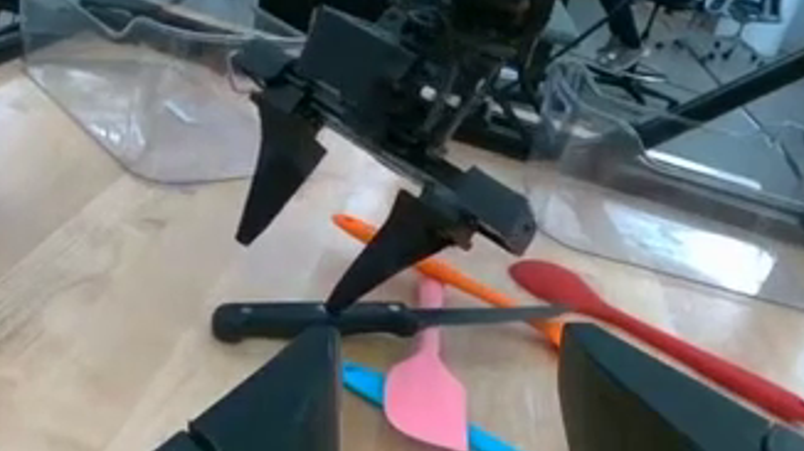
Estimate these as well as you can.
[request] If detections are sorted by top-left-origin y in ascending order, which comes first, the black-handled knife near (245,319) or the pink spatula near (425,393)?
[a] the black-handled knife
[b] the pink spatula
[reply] [a] the black-handled knife
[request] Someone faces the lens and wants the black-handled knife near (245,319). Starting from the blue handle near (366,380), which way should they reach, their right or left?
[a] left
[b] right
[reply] [b] right
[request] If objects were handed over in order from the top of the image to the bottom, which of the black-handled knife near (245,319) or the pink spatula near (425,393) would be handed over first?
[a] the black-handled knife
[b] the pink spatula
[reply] [a] the black-handled knife
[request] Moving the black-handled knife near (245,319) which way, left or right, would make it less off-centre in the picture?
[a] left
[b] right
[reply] [b] right
